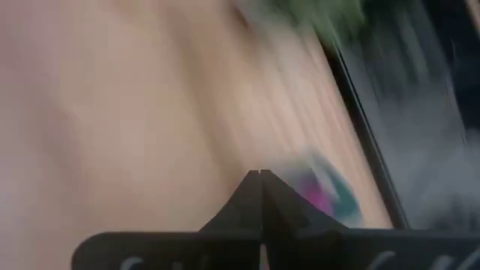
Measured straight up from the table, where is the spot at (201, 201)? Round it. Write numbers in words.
zero centimetres
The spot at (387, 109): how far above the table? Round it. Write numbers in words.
six centimetres
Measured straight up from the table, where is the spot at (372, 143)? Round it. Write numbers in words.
two centimetres
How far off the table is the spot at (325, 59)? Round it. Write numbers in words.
zero centimetres
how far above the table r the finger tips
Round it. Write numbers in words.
thirteen centimetres
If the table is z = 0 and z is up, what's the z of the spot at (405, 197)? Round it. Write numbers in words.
four centimetres
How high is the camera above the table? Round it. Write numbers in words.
twenty-one centimetres
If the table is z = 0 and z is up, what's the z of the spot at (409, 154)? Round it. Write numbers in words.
seven centimetres
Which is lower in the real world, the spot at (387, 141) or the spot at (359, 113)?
the spot at (359, 113)
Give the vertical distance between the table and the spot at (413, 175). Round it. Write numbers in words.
six centimetres
